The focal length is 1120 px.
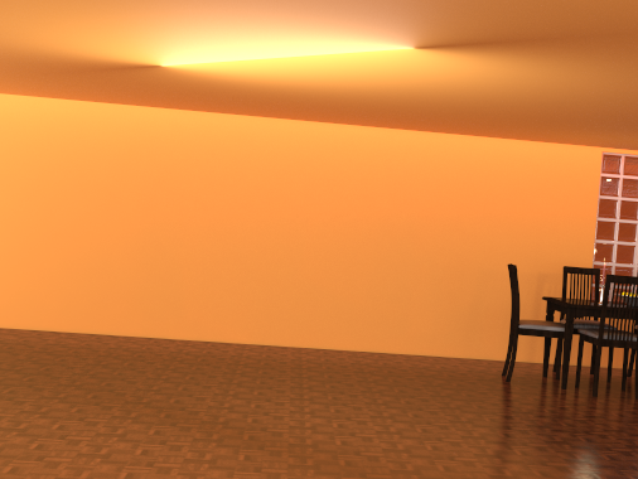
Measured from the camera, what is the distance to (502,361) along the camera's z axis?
8720mm

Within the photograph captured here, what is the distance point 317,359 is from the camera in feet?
26.4

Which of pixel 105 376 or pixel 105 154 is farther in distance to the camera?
pixel 105 154

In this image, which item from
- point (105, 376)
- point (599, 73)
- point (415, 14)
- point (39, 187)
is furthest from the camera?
point (39, 187)

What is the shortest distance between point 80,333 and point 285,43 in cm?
465

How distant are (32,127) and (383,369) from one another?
3239 millimetres

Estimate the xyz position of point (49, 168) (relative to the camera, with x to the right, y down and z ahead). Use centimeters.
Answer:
(-201, -53, 865)

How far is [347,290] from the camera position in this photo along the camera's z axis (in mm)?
8707

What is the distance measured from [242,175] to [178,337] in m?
1.33

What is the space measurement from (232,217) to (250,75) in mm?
3003

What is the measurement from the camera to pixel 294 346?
8709 mm

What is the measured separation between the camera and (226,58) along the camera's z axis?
522cm

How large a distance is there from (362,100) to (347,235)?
2.35m

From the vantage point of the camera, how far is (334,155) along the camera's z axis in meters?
8.69

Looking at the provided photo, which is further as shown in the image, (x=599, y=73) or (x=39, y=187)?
(x=39, y=187)

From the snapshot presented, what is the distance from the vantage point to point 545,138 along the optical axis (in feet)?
26.0

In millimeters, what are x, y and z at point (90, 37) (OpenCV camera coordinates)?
(-973, -865, 4936)

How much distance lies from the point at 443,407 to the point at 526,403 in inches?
25.1

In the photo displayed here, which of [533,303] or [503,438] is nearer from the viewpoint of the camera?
[503,438]

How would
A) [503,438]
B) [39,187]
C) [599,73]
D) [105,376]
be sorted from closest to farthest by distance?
[599,73], [503,438], [105,376], [39,187]

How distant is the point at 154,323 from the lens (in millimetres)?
8684

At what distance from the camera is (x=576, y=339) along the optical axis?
8.75 metres

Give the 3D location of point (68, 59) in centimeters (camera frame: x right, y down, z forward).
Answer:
(-126, -91, 582)
